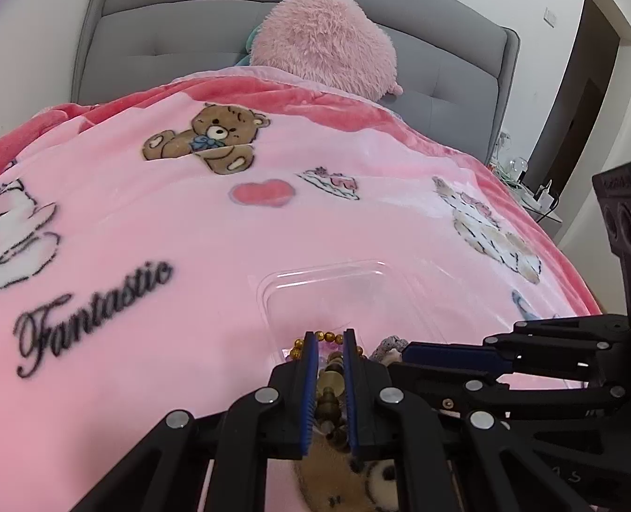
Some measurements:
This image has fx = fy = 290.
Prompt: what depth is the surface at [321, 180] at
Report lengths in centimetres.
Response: Depth: 40.1 centimetres.

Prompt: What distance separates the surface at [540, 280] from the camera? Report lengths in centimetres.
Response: Estimated at 36.4 centimetres.

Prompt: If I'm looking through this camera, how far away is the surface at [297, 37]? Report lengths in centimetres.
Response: Its depth is about 53.6 centimetres.

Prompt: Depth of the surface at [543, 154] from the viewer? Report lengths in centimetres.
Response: It's about 276.9 centimetres away.

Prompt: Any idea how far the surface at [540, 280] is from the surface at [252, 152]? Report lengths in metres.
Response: It comes to 0.503 metres.

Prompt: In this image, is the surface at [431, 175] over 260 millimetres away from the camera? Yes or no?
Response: yes

